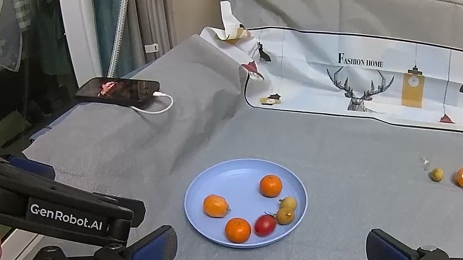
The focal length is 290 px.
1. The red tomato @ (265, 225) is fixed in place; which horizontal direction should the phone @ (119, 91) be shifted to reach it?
Right
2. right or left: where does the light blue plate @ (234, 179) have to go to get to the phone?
Left
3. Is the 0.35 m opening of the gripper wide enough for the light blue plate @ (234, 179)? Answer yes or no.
Yes
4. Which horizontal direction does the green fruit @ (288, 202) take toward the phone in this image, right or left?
Left
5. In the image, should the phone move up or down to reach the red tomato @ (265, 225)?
Down
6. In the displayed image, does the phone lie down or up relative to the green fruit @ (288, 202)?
Up
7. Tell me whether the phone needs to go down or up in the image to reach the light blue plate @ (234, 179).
Down
